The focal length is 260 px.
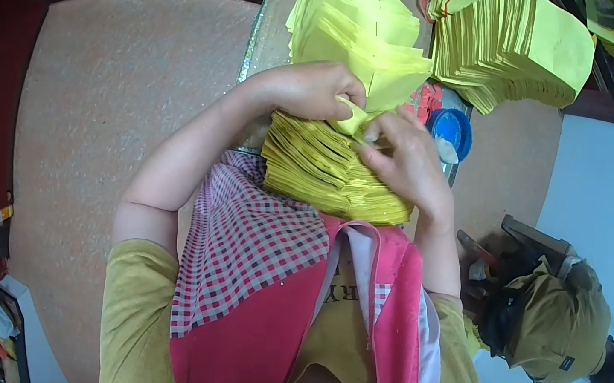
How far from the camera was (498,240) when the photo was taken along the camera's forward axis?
126.6 cm

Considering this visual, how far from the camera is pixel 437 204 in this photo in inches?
10.70

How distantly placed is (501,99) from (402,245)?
1.341 ft

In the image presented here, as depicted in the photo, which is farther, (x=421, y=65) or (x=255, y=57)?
(x=255, y=57)

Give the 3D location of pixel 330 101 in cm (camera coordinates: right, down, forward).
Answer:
(2.3, -9.3, 25.5)

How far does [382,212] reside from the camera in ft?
1.14

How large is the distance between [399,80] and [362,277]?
25.1 centimetres

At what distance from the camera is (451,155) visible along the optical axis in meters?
0.46

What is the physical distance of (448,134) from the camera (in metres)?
0.49

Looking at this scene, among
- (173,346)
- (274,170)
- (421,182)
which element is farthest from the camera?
(274,170)

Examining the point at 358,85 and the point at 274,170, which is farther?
the point at 274,170

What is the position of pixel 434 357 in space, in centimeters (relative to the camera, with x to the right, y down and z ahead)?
(12.0, 15.4, 18.8)

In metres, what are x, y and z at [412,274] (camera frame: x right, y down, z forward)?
(0.104, 0.081, 0.234)

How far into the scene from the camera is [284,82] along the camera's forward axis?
23.3 centimetres

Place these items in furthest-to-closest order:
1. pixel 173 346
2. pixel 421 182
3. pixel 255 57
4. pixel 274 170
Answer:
1. pixel 255 57
2. pixel 274 170
3. pixel 421 182
4. pixel 173 346

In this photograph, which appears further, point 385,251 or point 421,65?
point 421,65

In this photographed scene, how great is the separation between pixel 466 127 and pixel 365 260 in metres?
0.41

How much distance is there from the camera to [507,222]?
1193 millimetres

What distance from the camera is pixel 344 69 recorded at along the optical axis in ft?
0.83

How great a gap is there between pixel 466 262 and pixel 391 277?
1.25 meters

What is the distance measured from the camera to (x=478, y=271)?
1.13 meters

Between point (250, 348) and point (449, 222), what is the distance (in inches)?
10.15

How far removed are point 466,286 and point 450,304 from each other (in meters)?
1.19
